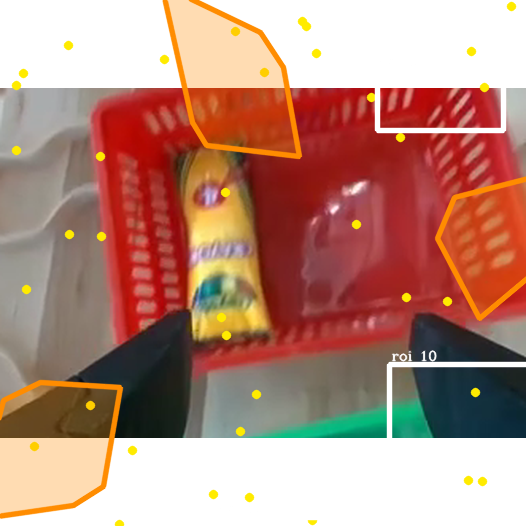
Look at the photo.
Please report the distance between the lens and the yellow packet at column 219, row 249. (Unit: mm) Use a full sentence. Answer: The yellow packet at column 219, row 249 lies at roughly 207 mm from the camera.
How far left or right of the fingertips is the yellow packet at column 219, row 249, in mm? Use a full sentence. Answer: The left/right gap between the gripper fingers and the yellow packet at column 219, row 249 measures 24 mm left.
